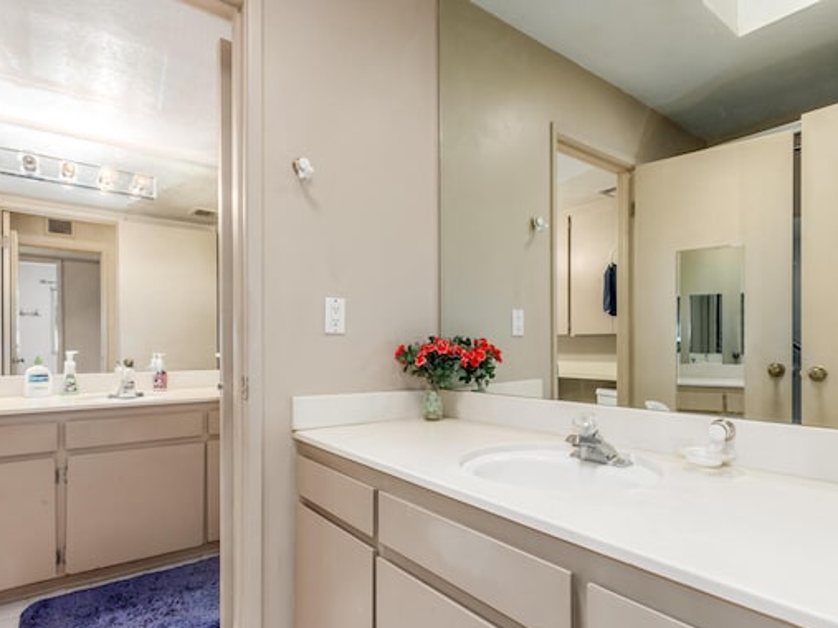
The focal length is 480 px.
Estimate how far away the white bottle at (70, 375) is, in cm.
247.9
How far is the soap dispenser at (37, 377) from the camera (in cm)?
232.8
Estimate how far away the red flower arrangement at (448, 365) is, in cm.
169.8
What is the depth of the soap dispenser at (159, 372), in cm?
273.6
